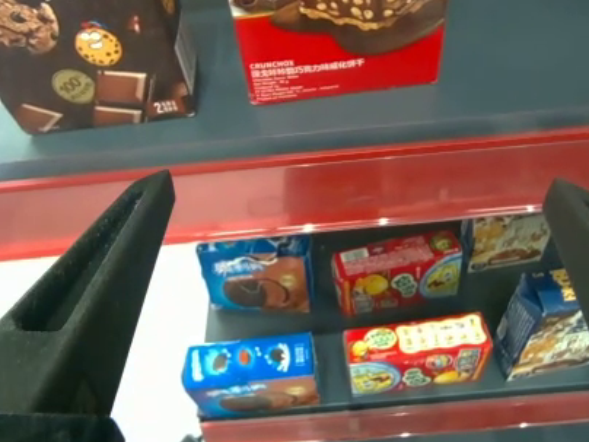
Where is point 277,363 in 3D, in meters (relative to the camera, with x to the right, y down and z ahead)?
(-0.017, 0.155, 0.519)

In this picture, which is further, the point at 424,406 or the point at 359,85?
the point at 424,406

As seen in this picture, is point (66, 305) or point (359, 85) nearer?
point (66, 305)

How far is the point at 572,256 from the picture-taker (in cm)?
10.8

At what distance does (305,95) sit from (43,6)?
0.14m

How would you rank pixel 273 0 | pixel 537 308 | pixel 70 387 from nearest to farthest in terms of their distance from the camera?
pixel 70 387 → pixel 273 0 → pixel 537 308

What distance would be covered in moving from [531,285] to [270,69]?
0.35 m

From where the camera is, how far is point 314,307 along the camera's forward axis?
0.63 meters

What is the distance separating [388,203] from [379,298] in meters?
0.37

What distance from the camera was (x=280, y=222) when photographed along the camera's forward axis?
0.855 feet

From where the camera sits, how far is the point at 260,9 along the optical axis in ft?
0.79

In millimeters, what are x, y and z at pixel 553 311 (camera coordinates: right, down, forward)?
(247, 86, 439)

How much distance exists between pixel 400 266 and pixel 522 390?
0.19 meters

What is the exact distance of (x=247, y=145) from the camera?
0.860ft

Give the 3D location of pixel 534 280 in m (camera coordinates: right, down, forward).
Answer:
(0.240, 0.060, 0.462)

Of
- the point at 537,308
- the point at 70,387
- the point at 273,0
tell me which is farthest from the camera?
the point at 537,308

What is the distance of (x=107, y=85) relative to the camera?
277 millimetres

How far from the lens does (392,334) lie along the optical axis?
517 mm

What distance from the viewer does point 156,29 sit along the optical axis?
0.26 metres

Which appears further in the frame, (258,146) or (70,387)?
(258,146)

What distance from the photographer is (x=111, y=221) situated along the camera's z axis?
0.11m

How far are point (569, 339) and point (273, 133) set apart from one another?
0.40 meters

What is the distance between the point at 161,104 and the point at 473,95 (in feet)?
0.59
